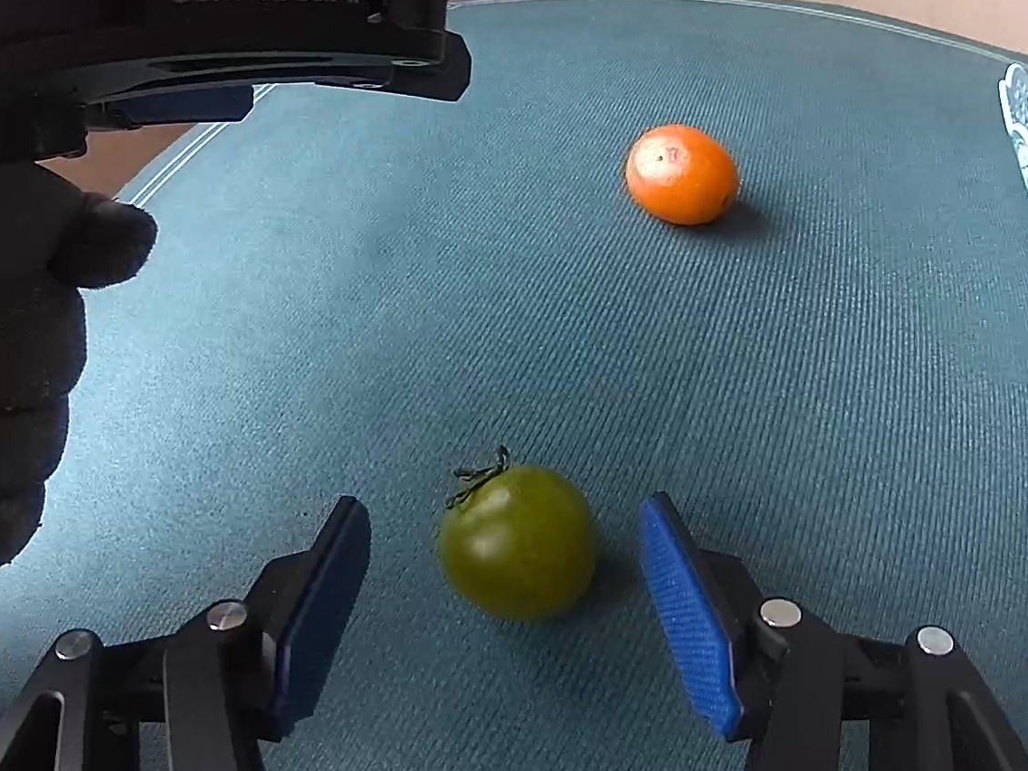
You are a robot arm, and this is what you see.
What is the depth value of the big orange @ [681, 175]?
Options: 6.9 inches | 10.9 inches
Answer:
6.9 inches
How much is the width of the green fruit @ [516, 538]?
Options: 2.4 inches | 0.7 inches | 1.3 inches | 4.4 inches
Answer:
1.3 inches
